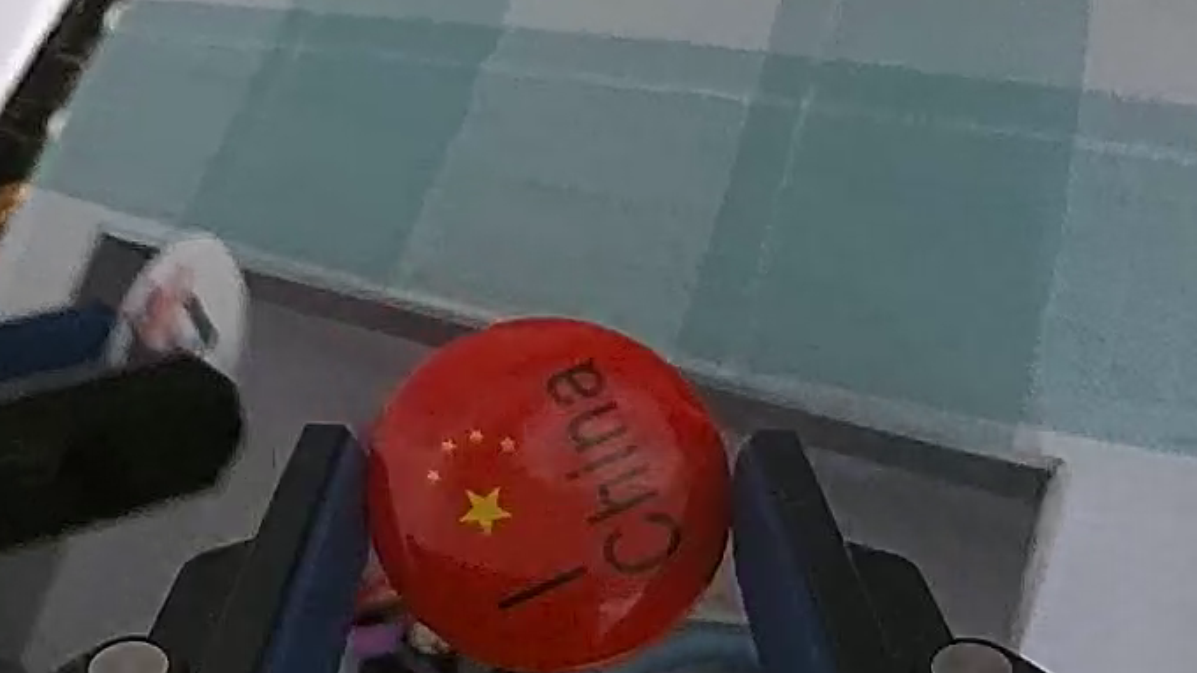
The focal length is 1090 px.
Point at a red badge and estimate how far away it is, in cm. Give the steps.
Pixel: (550, 478)
Edge pixels: (548, 319), (548, 672)
Size in pixels = 672 - 319 = 353 px
Real size ≈ 4.1 cm
Distance from the camera = focal length × real size / size in pixels = 1090 × 4.1 / 353 = 12.7 cm
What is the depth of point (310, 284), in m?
0.184
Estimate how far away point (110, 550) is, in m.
0.207
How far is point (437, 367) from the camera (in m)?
0.125
